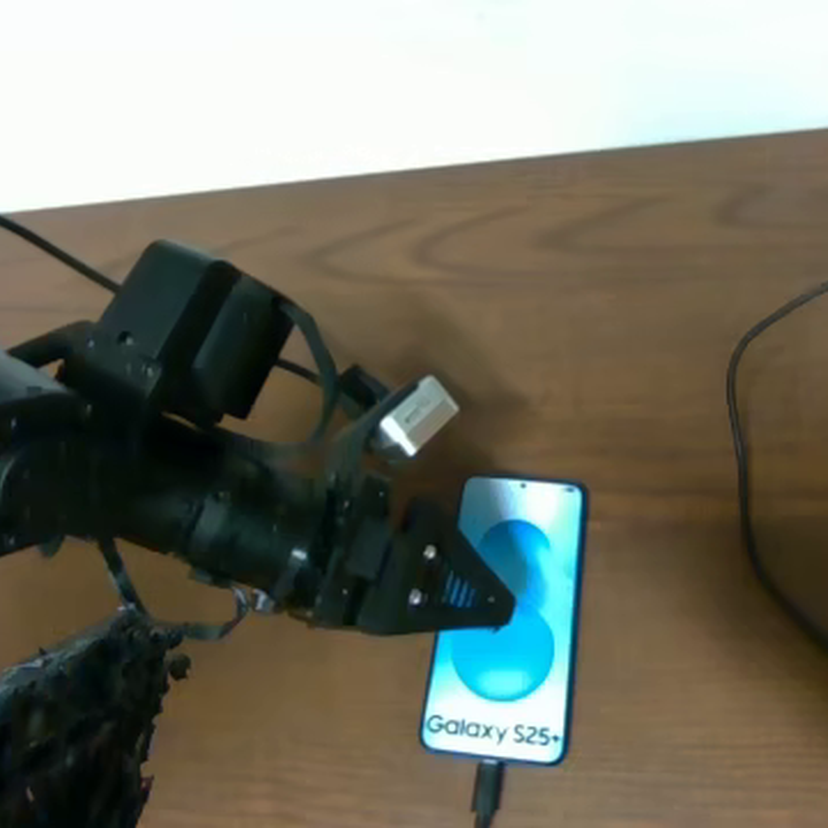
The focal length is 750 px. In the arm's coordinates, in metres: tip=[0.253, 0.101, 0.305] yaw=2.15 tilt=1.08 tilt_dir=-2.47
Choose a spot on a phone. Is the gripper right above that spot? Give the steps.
Phone: pixel (497, 693)
Spot straight below the gripper: below the image
Offset right in the image ≈ -0.063 m
Offset up in the image ≈ 0.086 m
Image right, in the arm's axes = (cos(yaw), sin(yaw)) = (cos(2.15), sin(2.15)) = (-0.547, 0.837)
Image up, in the arm's axes = (-sin(yaw), cos(yaw)) = (-0.837, -0.547)
Move = offset right × image right + offset up × image up = -0.063 × (-0.547, 0.837) + 0.086 × (-0.837, -0.547) = (-0.038, -0.100) m
Goal = tip + move = (0.253, 0.101) + (-0.038, -0.100) = (0.215, 0.001) m
Length of the move = √((-0.038)² + (-0.100)²) = 0.107 m
Lined up (within 0.02 m)? 0.107 ≥ 0.02, so no
